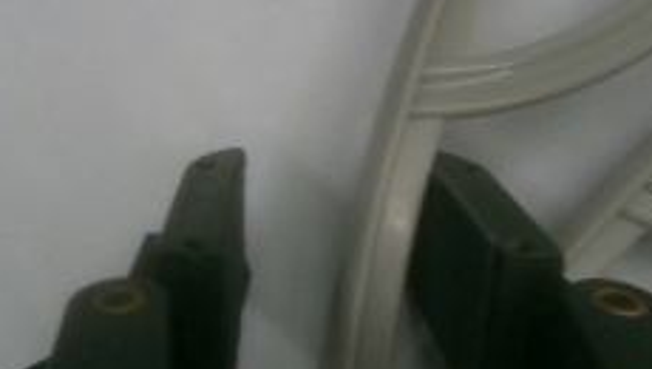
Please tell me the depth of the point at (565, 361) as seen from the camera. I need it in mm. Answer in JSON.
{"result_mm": 65}

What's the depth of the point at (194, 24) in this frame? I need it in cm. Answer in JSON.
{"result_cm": 11.9}

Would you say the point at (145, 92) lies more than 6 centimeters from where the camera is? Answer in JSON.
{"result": true}

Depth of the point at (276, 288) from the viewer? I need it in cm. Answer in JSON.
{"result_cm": 11.1}

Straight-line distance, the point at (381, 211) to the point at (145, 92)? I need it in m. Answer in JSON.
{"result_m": 0.057}

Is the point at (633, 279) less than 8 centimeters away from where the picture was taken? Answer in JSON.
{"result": false}

